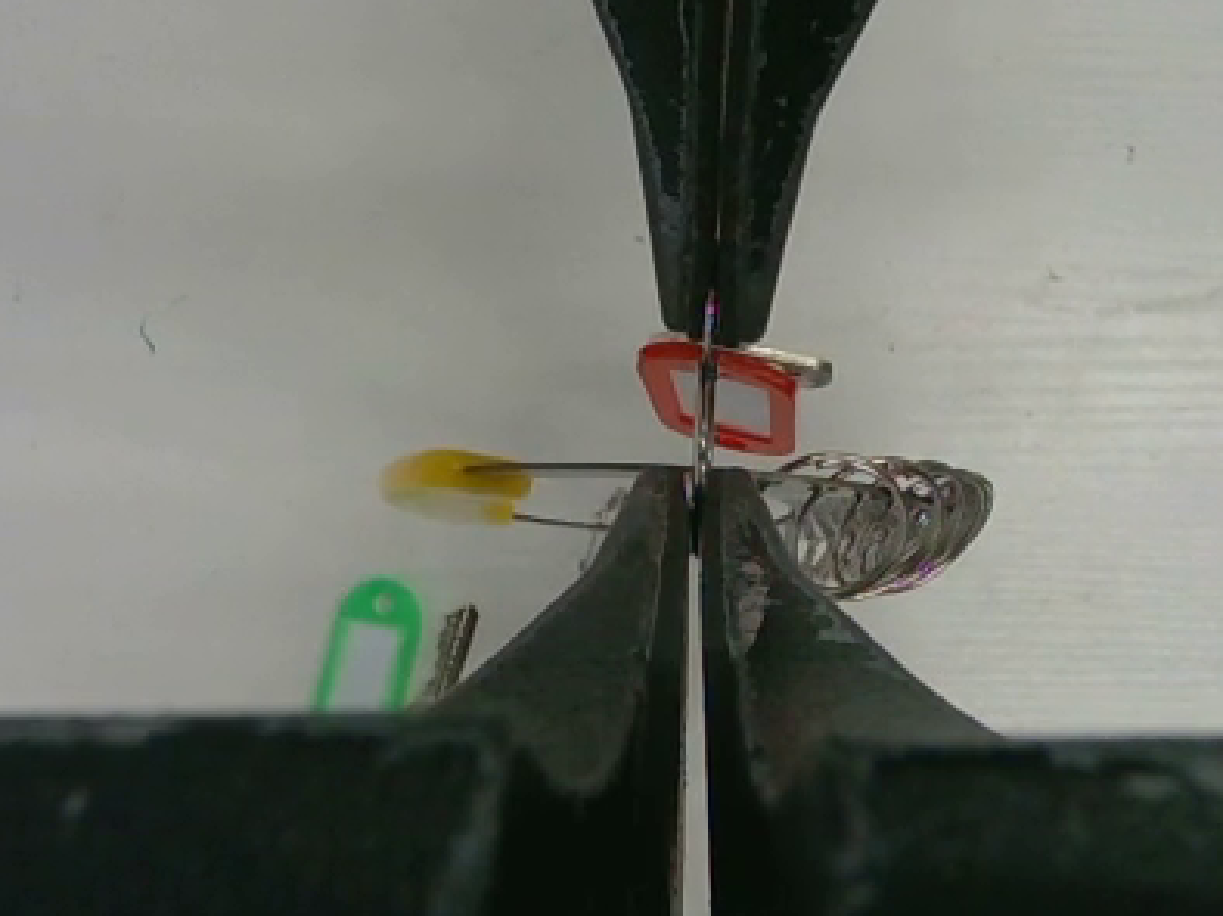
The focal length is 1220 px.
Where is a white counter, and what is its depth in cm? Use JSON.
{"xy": [169, 150], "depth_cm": 34.0}
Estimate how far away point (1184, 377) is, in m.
0.299
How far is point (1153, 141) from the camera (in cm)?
31.4
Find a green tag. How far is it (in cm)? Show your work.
Position in the image: (364, 644)
Edge pixels: (330, 636), (423, 659)
Span in the image = √((423 - 330)² + (659 - 636)²) = 96 px
Real span ≈ 2.5 cm
Depth = focal length × real span / span in the image = 1220 × 2.5 / 96 = 31.8 cm
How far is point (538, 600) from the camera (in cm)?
30.0
